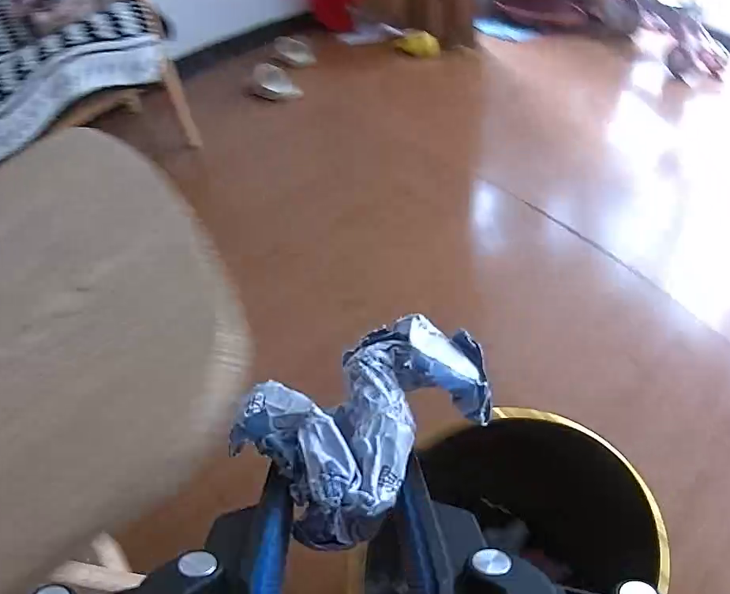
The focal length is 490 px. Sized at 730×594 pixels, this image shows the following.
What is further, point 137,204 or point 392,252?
point 392,252

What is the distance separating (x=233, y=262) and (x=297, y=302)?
19.1 centimetres

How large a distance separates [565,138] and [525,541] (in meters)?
1.04

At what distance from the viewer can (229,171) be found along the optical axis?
1.19m

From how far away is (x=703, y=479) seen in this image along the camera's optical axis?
0.53m

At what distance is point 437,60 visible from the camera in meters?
1.59

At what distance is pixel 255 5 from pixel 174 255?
6.805 feet

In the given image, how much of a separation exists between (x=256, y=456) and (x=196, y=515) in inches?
4.73

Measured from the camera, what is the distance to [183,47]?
1.78 m

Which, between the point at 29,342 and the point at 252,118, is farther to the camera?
the point at 252,118

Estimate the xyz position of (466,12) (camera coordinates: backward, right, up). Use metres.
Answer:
(-1.562, 0.383, 1.078)

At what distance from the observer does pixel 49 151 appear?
437mm

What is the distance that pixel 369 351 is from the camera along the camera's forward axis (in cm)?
11.8

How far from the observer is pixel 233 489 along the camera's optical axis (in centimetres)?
60.6

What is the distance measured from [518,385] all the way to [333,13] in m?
1.93

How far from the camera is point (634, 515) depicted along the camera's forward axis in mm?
315

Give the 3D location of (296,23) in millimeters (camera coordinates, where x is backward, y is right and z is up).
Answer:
(-2003, -303, 1301)

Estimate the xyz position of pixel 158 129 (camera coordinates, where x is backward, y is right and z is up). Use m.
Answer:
(-1.469, -0.688, 0.585)

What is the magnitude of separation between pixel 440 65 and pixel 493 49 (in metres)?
0.30

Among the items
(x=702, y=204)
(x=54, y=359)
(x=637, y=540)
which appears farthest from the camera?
(x=702, y=204)

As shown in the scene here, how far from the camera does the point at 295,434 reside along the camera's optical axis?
0.10m

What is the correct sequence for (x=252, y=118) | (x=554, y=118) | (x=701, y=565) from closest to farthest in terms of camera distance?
(x=701, y=565) < (x=554, y=118) < (x=252, y=118)

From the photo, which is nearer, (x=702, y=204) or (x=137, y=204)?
(x=137, y=204)
